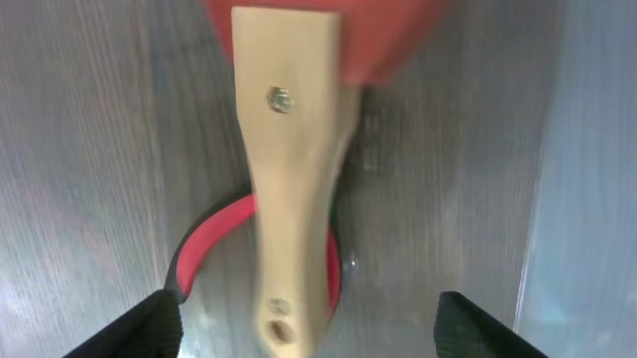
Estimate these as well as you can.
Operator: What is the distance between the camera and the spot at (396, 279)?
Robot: Approximately 0.189 m
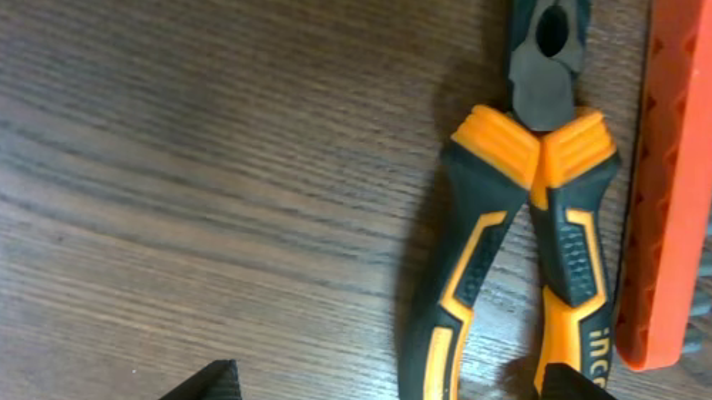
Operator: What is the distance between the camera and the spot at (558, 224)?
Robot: Approximately 0.109 m
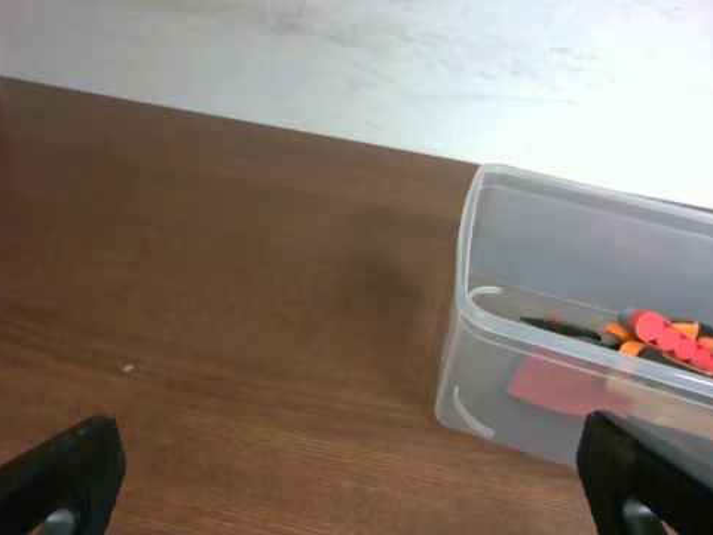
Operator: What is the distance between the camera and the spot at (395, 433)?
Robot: Approximately 0.280 m
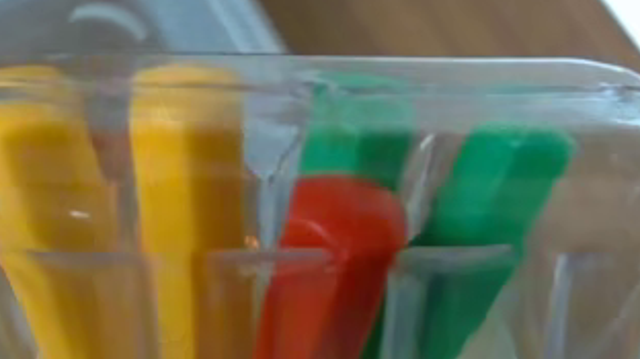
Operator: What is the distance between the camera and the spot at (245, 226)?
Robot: Approximately 0.065 m
